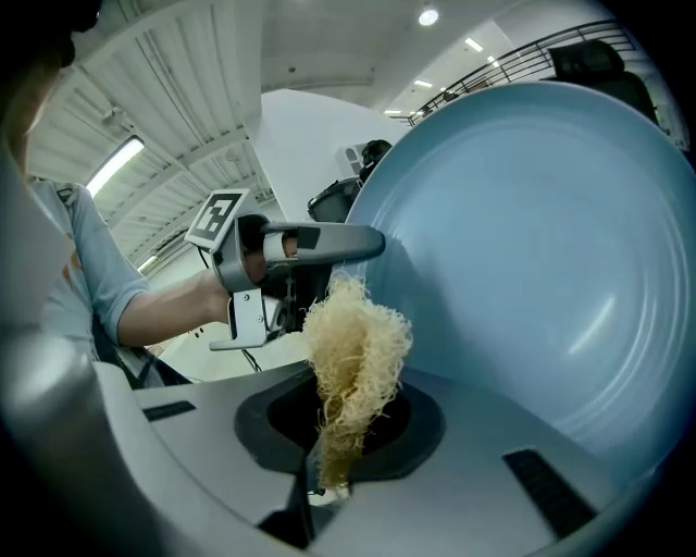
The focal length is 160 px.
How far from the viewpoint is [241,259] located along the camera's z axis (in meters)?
0.114

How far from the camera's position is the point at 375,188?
143 millimetres

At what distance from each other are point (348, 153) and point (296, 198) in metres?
1.550

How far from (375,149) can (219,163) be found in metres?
2.830

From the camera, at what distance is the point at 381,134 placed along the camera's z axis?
273.0 centimetres

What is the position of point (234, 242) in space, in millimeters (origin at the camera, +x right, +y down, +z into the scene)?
(-91, -29, 115)

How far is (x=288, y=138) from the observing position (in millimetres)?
2167

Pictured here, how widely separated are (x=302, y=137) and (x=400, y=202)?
10.696 feet

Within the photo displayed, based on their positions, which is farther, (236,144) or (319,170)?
(319,170)

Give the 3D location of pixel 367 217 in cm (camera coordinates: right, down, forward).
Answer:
(1.8, -5.9, 15.2)

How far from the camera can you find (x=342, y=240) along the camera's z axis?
0.131m

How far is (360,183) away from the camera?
147.9cm

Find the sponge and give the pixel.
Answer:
[355, 347]

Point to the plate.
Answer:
[544,250]

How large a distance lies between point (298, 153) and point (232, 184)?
6.485ft

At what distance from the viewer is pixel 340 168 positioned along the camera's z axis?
2.656 meters

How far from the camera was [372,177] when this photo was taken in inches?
5.52

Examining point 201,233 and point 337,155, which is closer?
point 201,233

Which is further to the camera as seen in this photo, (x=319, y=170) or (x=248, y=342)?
(x=319, y=170)
